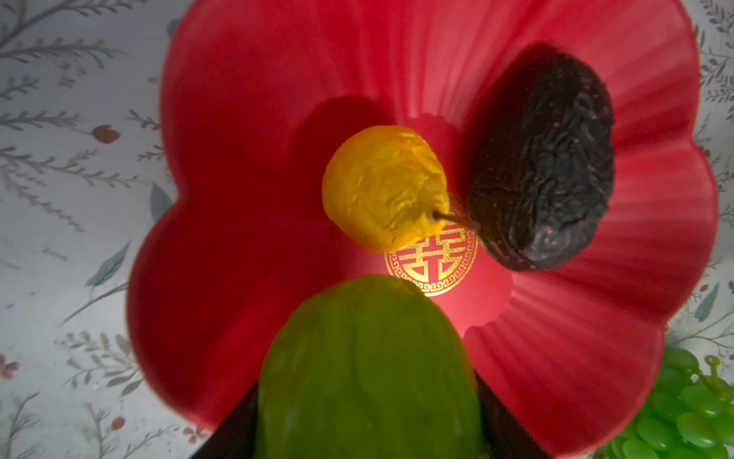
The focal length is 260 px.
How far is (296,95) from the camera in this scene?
10.3cm

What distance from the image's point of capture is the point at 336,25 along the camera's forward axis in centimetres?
9.3

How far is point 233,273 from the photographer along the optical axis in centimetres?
10.6

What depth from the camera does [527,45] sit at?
0.378 ft

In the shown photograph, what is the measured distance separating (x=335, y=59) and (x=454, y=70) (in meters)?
0.060

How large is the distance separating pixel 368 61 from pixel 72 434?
0.748 feet

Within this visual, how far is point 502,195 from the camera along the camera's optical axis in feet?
0.369

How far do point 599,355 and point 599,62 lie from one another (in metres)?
0.148

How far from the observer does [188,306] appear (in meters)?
0.094

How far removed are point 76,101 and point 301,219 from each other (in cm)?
10.5

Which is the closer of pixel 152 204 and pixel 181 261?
pixel 181 261

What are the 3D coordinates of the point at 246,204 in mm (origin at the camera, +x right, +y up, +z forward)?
(-47, 9, 101)

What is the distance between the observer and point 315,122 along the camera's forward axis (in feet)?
0.372

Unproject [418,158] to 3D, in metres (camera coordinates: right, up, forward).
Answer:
(0.019, 0.025, 0.096)

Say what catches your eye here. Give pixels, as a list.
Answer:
- green ball [366,358]

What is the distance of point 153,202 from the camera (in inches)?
4.86

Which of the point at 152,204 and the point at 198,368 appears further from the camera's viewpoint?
the point at 152,204
